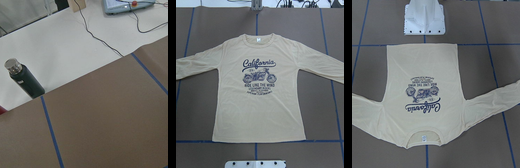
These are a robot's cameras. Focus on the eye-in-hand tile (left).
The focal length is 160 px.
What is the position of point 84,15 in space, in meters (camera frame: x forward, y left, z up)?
(1.053, -0.003, 0.442)

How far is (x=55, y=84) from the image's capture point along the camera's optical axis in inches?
31.13

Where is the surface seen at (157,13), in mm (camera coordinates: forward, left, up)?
(920, -419, 402)

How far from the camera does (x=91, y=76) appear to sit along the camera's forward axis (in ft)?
2.110

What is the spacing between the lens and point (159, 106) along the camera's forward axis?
51.8cm

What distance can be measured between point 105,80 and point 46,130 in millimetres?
280

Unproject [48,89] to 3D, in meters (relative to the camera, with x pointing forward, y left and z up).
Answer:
(0.782, 0.172, -0.028)

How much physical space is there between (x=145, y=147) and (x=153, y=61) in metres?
0.323

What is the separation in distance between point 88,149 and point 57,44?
646mm

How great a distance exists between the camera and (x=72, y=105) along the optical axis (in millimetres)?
588

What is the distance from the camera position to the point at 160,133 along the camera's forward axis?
47.3 cm

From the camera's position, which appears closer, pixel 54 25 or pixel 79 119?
pixel 79 119

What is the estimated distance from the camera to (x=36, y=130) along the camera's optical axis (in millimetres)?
562

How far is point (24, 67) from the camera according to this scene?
0.658m

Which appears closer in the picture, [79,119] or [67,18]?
[79,119]

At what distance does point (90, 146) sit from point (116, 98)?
0.597 feet

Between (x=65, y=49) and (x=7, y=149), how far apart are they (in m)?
0.571

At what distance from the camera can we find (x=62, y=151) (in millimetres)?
506

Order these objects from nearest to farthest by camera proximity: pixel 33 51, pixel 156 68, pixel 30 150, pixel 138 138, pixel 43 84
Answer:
1. pixel 138 138
2. pixel 30 150
3. pixel 156 68
4. pixel 43 84
5. pixel 33 51

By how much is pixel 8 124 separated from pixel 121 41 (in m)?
0.657

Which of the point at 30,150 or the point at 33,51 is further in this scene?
the point at 33,51

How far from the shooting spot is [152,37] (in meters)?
0.828

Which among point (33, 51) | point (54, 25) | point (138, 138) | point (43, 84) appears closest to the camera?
point (138, 138)
